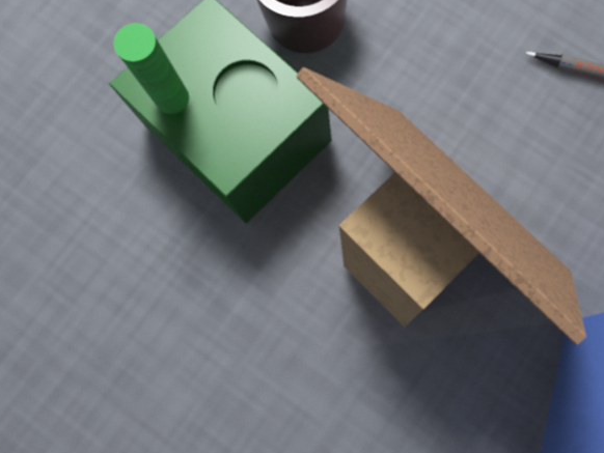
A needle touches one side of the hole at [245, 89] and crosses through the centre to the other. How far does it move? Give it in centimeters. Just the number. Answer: 2.8
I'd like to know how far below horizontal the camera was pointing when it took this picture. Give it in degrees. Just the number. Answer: 76
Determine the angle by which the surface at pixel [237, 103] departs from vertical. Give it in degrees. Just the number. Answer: 90
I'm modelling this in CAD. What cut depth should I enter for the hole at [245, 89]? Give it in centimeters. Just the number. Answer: 0.4
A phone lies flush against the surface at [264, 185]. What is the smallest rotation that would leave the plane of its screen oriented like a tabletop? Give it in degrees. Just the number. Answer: 90
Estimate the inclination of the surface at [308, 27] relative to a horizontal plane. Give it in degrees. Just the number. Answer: 86
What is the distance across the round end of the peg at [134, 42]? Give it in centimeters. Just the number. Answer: 1.5
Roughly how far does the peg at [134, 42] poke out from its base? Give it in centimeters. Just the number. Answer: 4.5
